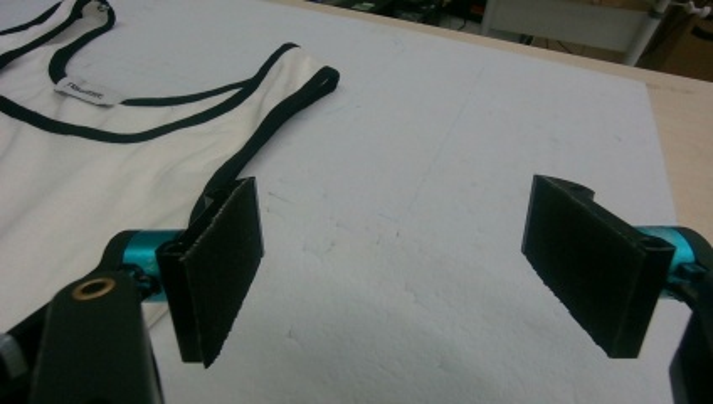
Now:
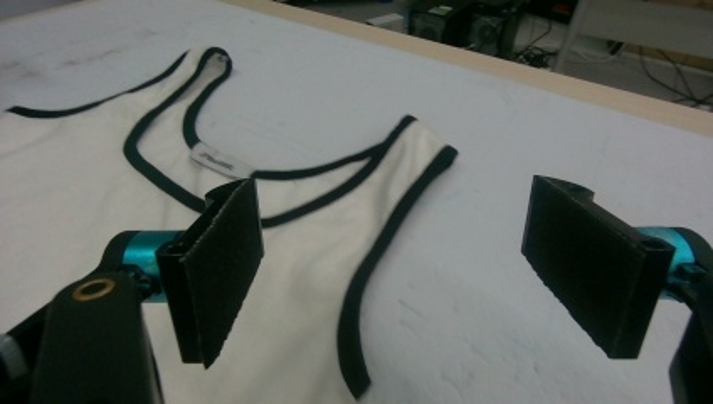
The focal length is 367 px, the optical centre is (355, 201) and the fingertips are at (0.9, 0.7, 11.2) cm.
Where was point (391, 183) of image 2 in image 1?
[266, 96]
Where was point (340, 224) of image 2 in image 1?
[213, 135]
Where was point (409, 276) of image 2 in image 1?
[280, 173]
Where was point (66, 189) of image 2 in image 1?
out of view
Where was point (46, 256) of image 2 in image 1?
out of view
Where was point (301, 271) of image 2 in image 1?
[166, 172]
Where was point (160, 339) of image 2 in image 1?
out of view
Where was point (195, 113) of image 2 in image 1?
[68, 57]
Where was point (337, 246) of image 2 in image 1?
[206, 151]
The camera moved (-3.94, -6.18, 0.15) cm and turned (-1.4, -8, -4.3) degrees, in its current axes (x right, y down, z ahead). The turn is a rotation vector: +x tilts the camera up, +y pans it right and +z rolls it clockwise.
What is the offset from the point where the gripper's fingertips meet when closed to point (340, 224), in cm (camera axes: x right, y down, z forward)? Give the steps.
In image 1: (213, 135)
Lens distortion: small
With the camera's turn undone = (213, 135) rotated by (1.4, 8, 4.3) degrees = (274, 120)
Shift in y = 120 − 224 = -104 px
Pixels from centre = 120 − 201 = -81 px
Depth = (focal length × move down − pixels from centre × move ahead) / shift = (367 × (-6.18) − (-81) × 0.15) / (-104) = (-2268.06 − (-12.15)) / (-104) = -2255.91 / (-104) = 21.7 cm
Right of the camera = (x − centre x) × depth / focal length = (340 − 355) × 21.7 / 367 = -0.9 cm
Down from the camera = (y − centre y) × depth / focal length = (224 − 201) × 21.7 / 367 = 1.4 cm
From the fingertips = (right, down, depth) − fingertips = (-0.9, 1.4, 21.7) − (0.9, 0.7, 11.2) = (-1.8, 0.7, 10.5) cm
If I closed now, would that point be between the fingertips? no
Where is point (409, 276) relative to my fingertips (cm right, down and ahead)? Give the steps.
In image 1: (280, 173)
Lens distortion: small
With the camera's turn undone = (280, 173) rotated by (1.4, 8, 4.3) degrees = (335, 161)
Shift in y = 161 − 276 = -115 px
Pixels from centre = 161 − 201 = -40 px
Depth = (focal length × move down − pixels from centre × move ahead) / shift = (367 × (-6.18) − (-40) × 0.15) / (-115) = (-2268.06 − (-6)) / (-115) = -2262.06 / (-115) = 19.7 cm
Right of the camera = (x − centre x) × depth / focal length = (409 − 355) × 19.7 / 367 = 2.9 cm
Down from the camera = (y − centre y) × depth / focal length = (276 − 201) × 19.7 / 367 = 4.0 cm
From the fingertips = (right, down, depth) − fingertips = (2.9, 4.0, 19.7) − (0.9, 0.7, 11.2) = (2.0, 3.3, 8.5) cm
If I closed now, would that point be between the fingertips? no
